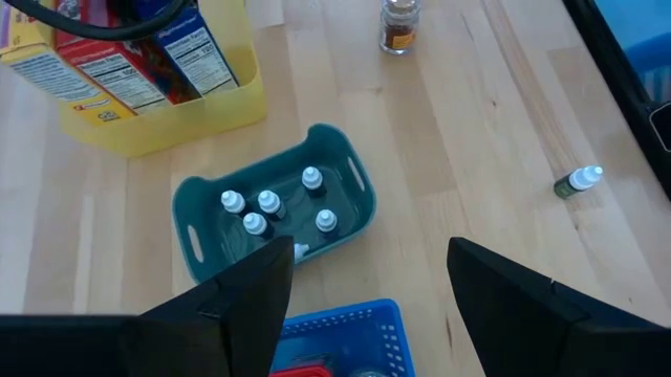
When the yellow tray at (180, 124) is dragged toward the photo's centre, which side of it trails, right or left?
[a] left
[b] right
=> [a] left
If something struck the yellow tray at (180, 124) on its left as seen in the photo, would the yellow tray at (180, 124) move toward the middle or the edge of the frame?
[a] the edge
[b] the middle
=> [b] the middle
